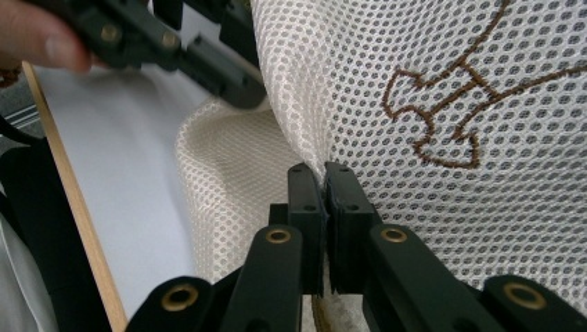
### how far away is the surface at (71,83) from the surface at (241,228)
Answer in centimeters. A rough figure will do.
20 cm

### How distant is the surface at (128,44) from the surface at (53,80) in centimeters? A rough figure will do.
14 cm

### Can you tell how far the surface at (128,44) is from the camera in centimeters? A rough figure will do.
15 cm

